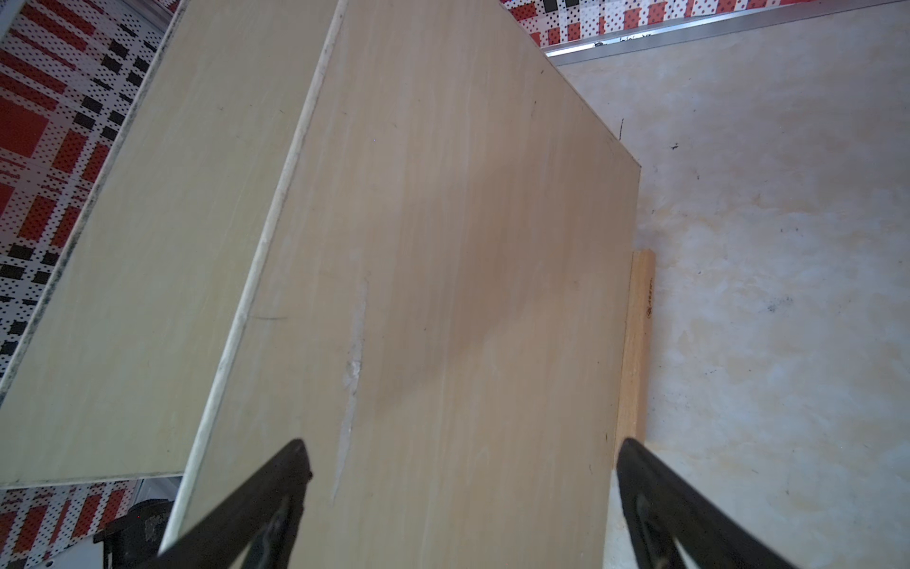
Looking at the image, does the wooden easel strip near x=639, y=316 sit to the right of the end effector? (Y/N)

Y

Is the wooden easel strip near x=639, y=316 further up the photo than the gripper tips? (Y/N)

Y.

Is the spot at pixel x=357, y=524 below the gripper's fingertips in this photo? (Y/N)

Y.

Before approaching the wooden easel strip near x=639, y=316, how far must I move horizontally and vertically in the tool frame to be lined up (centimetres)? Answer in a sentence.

To line the gripper up with the wooden easel strip near x=639, y=316 in its own frame, it should move 17 cm right and 7 cm down.

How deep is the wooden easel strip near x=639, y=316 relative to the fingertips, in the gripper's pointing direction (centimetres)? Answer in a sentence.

Moving straight along its axis, the tool tip reaches the level of the wooden easel strip near x=639, y=316 after 19 cm.

